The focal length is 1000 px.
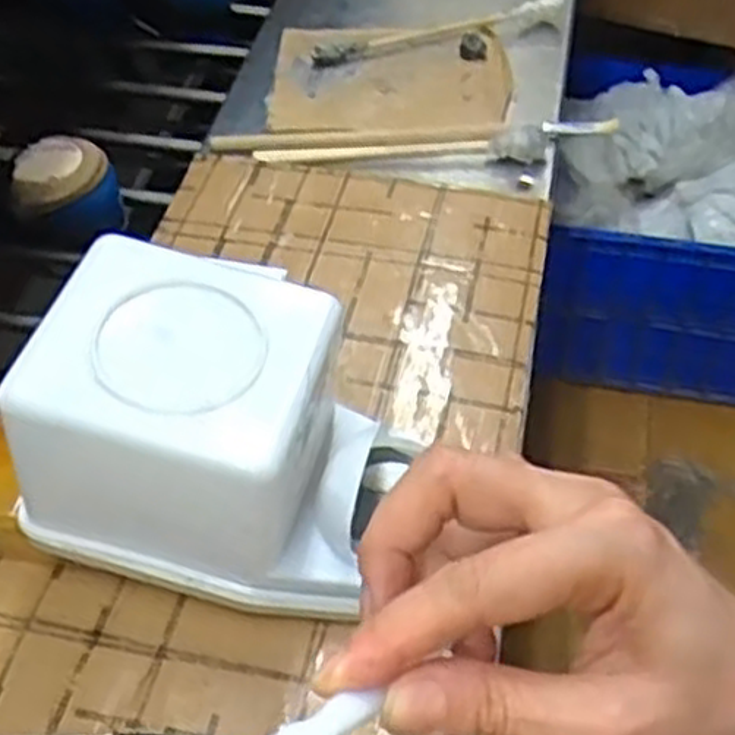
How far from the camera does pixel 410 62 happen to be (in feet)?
2.404

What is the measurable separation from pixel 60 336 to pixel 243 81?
394 mm

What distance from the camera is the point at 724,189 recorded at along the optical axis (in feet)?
4.529

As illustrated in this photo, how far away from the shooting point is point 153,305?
15.67 inches

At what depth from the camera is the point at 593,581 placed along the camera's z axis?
0.781 feet

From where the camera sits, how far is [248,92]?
0.716 metres

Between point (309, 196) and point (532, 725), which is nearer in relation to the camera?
point (532, 725)

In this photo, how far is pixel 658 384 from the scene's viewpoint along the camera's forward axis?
1.522 m

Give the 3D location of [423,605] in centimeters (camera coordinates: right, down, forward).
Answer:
(1.3, 5.6, 23.6)

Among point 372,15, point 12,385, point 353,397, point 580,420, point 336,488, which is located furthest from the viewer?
point 580,420

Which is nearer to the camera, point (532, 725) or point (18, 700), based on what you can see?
point (532, 725)

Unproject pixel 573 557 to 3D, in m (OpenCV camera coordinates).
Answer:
(0.049, 0.045, 0.239)

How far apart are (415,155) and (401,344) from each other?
17.3 cm

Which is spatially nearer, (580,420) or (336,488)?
(336,488)

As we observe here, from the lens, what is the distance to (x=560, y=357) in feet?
4.988

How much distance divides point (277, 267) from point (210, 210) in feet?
0.226

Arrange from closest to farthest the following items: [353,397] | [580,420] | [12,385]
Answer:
[12,385] < [353,397] < [580,420]

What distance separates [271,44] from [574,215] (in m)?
0.769

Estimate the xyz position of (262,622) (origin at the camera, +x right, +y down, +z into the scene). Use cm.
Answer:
(-4.5, 11.0, 43.9)

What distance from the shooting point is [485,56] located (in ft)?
2.388

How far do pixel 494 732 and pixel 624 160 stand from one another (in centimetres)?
126.0

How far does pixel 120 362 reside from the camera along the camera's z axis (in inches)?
14.87

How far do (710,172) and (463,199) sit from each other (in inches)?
36.07
